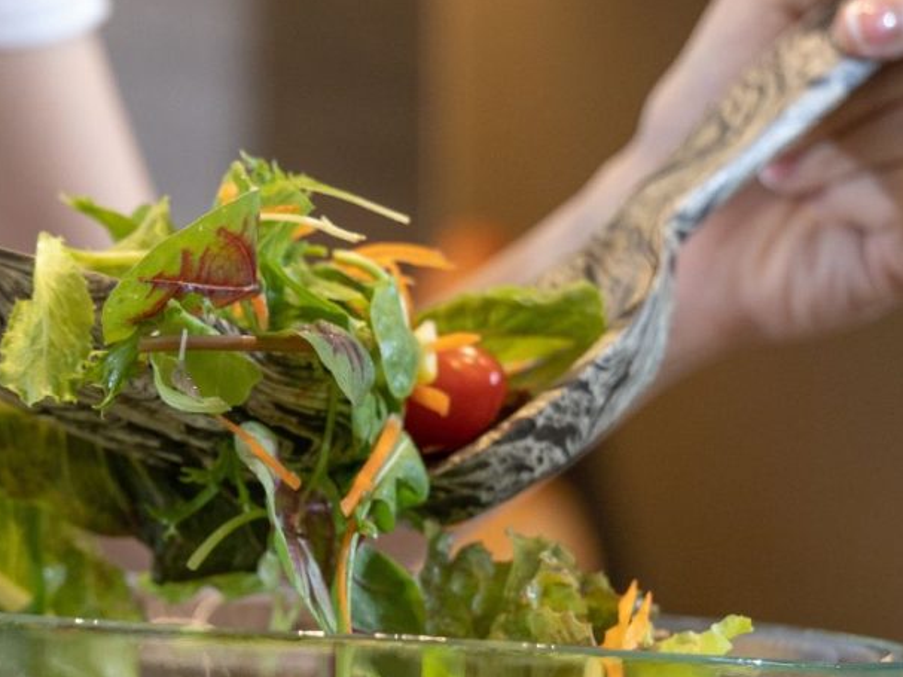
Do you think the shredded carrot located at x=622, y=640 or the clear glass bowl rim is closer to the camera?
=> clear glass bowl rim
